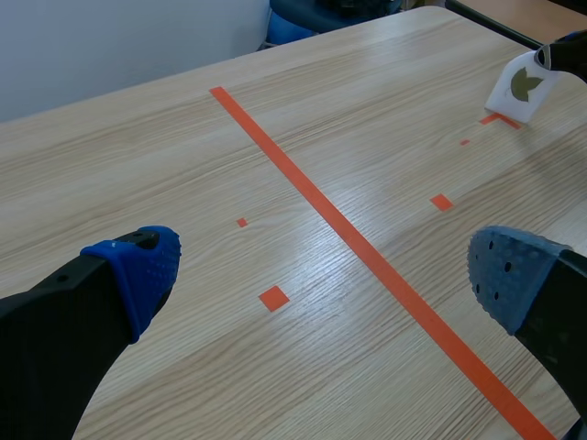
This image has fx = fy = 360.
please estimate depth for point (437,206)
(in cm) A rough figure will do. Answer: ~39 centimeters
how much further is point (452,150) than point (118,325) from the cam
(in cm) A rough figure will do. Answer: ~36 centimeters
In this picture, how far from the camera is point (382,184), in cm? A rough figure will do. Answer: ~41 centimeters
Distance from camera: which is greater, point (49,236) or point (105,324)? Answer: point (49,236)
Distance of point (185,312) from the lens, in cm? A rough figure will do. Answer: ~31 centimeters
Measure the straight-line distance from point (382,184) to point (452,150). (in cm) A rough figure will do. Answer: ~12 centimeters
